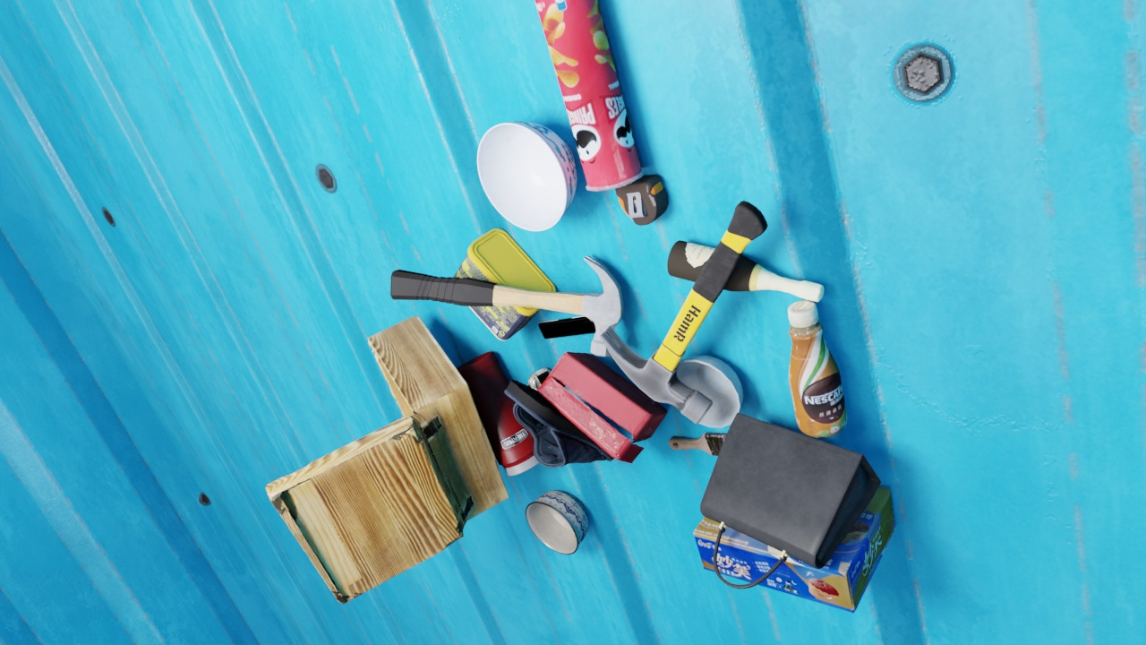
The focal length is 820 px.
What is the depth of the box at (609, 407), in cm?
116.3
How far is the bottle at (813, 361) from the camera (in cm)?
96.5
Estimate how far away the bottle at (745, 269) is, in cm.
96.6
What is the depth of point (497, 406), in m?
1.35
